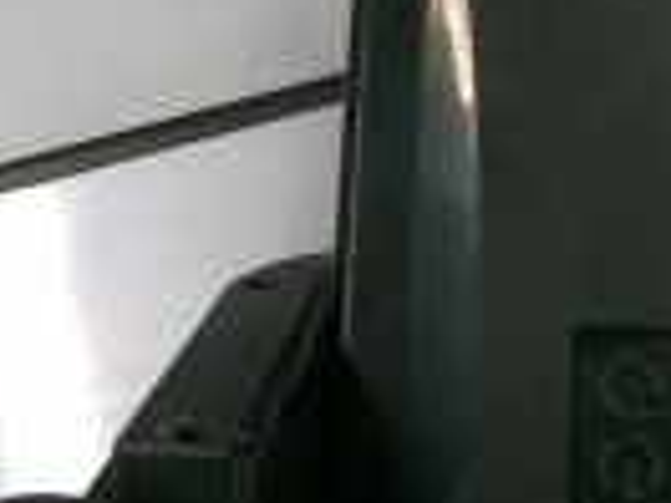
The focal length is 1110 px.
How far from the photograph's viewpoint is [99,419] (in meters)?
0.122

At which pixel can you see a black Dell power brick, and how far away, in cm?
(622, 200), 8.0 cm

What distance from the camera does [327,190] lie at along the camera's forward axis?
12.4cm

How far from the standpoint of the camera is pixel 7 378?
12.5 cm

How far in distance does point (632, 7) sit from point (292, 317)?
3.5 centimetres

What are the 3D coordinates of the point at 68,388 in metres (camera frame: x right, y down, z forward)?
(-0.028, 0.015, 0.123)

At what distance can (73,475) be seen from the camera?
121 mm

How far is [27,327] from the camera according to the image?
0.412 feet

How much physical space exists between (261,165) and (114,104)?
20mm

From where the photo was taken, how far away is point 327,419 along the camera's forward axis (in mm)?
81

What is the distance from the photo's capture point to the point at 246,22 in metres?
0.133

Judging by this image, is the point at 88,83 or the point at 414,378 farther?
the point at 88,83

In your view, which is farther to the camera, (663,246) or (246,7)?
(246,7)

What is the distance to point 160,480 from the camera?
6.3 centimetres

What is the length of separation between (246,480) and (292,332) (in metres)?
0.019

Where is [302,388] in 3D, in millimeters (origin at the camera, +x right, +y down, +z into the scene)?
(-2, 9, 76)
